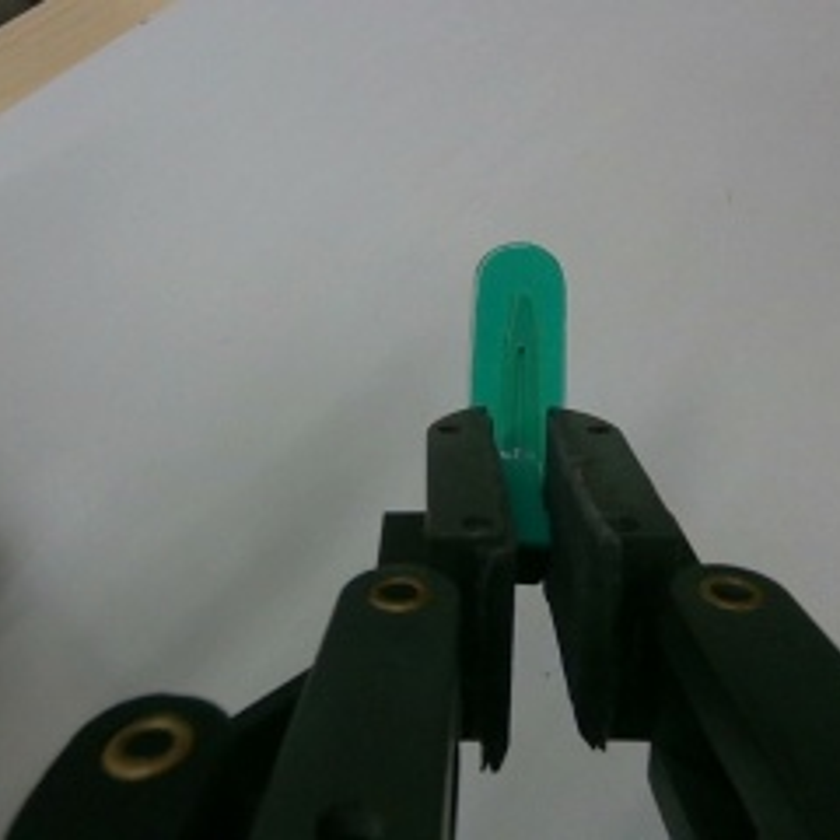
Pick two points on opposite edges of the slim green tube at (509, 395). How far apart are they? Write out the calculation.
Actual span ≈ 1.5 cm
Edges: (470, 395), (561, 395)
Span in the image = 561 - 470 = 91 px
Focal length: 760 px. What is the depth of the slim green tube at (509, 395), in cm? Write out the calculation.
Depth = focal length × actual span / span in the image = 760 × 1.5 / 91 = 12.5 cm
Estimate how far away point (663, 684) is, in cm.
7.5
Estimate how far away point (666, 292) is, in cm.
21.4
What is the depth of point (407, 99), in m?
0.268
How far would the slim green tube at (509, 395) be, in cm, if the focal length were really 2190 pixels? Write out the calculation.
Depth = focal length × actual span / span in the image = 2190 × 1.5 / 91 = 36.1 cm
